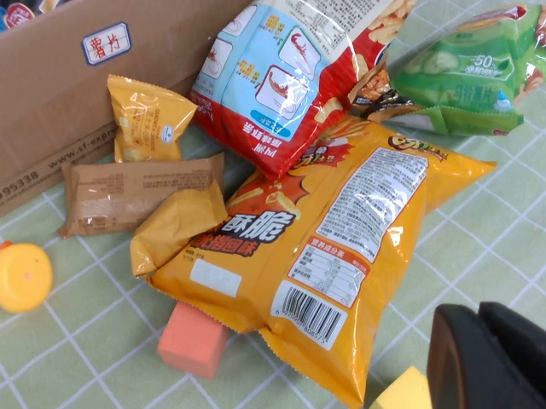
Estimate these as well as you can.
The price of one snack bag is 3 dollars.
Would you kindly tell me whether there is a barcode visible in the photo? Yes, a barcode is visible in the photo.
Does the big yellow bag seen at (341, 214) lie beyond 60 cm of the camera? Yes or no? no
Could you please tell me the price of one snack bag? 3 dollars
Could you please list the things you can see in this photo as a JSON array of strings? ["large orange-yellow snack bag", "red, white and blue snack bag", "green snack bag", "small golden packets", "brown wrapped bar", "cardboard box", "reddish-pink block", "round yellow object", "yellow block", "black gripper"]
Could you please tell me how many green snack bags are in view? There is one green snack bag in view.
